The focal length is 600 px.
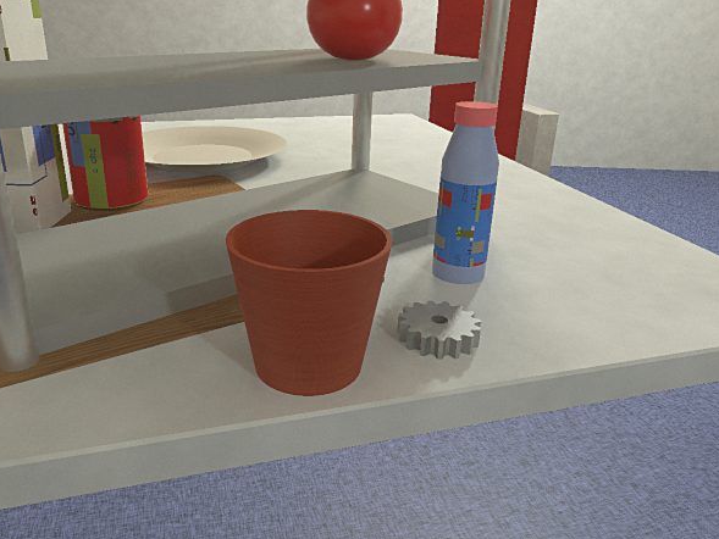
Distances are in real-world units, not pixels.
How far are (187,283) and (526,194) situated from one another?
43.3cm

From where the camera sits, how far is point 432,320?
0.400 metres

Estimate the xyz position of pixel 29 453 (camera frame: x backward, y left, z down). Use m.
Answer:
(-0.286, 0.158, 0.088)

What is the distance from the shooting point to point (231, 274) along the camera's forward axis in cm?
43.2

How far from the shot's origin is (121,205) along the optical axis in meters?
0.593

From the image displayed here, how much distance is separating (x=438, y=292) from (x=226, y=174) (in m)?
0.375

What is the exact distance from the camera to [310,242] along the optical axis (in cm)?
37.5

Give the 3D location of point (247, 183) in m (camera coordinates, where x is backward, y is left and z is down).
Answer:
(-0.701, 0.132, -0.102)

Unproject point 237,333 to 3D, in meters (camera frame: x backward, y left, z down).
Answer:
(-0.394, 0.080, 0.042)

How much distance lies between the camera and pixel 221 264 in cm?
44.7

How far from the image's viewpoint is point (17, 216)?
518 mm

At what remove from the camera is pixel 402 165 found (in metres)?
0.801

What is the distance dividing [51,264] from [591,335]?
385 millimetres

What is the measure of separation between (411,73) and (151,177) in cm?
37.4

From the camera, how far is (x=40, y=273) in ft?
1.377

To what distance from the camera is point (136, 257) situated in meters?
0.451

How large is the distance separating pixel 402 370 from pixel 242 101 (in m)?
0.201
